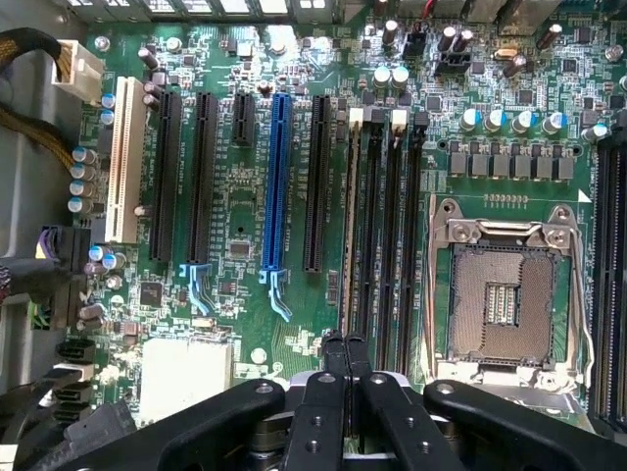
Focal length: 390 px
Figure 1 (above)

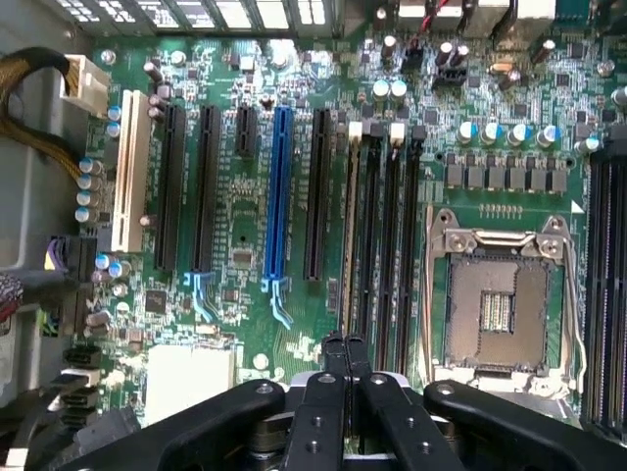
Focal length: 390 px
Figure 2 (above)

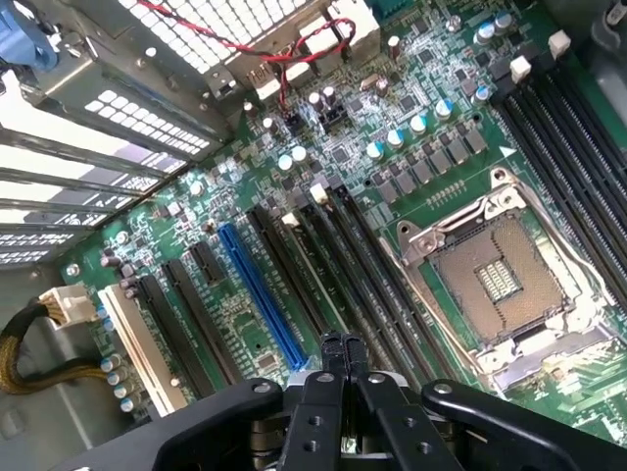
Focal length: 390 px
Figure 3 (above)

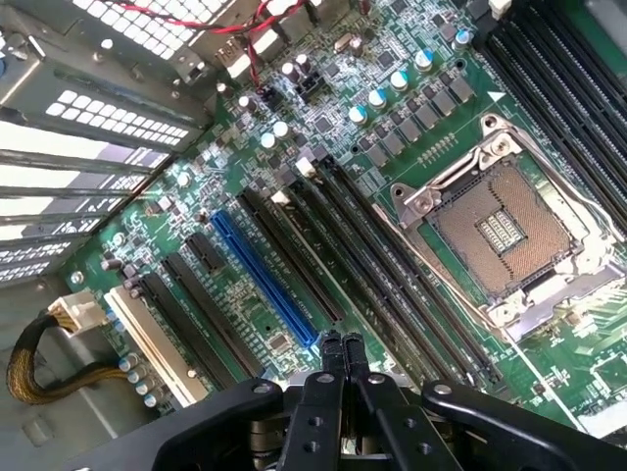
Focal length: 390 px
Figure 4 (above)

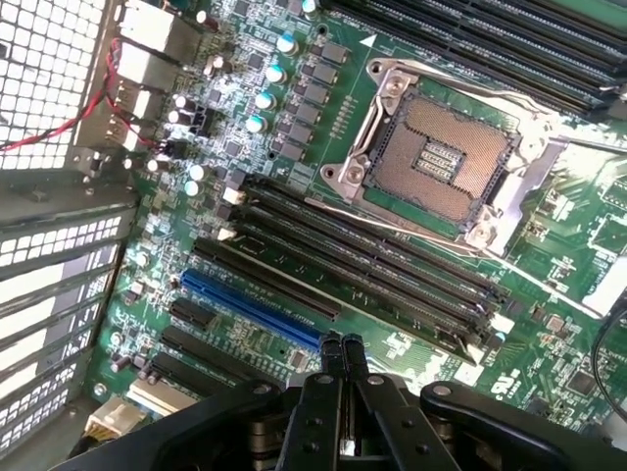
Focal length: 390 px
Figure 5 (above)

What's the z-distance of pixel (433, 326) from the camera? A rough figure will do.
0.20 m
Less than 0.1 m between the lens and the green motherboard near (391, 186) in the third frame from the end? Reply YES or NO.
NO
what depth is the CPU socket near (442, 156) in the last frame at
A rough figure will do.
0.19 m
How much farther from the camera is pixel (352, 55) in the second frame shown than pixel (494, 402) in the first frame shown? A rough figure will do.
0.11 m
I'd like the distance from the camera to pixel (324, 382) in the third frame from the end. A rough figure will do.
0.11 m
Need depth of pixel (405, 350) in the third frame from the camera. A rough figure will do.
0.21 m
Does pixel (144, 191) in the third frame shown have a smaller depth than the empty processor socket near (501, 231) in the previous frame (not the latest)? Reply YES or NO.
NO
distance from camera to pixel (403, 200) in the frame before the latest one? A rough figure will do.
0.20 m
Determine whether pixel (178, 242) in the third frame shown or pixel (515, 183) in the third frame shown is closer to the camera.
pixel (515, 183) in the third frame shown
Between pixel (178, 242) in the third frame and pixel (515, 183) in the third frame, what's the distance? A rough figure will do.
0.19 m
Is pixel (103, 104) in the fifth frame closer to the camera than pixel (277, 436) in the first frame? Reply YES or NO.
NO
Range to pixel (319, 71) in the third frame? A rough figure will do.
0.21 m
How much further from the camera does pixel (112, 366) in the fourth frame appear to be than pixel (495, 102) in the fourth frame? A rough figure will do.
0.05 m
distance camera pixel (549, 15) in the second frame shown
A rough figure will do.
0.17 m
